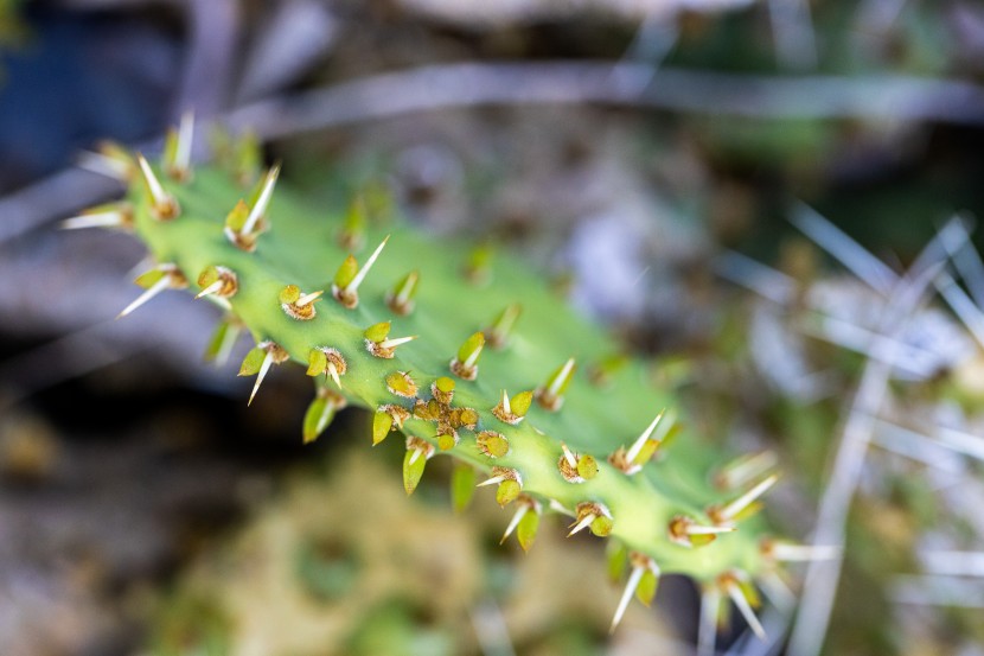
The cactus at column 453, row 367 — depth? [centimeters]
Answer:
16.6
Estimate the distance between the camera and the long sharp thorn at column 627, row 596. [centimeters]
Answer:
17.7
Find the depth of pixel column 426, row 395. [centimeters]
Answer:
15.7
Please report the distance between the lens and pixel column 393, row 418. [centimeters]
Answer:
15.6
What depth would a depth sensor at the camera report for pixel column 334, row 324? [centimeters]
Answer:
15.8
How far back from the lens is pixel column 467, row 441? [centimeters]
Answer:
15.6
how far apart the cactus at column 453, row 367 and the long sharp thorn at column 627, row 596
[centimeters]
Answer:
3.8
